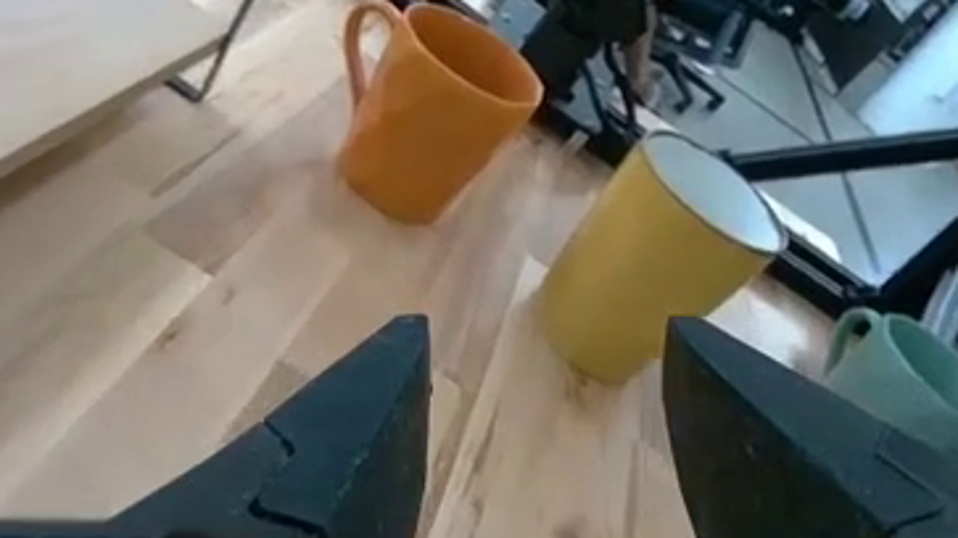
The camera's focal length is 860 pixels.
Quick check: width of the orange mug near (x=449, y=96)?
My estimate is 11.8 cm.
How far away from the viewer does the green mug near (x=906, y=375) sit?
Looks like 47.5 cm.
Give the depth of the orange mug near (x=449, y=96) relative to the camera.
43.7 cm, roughly.
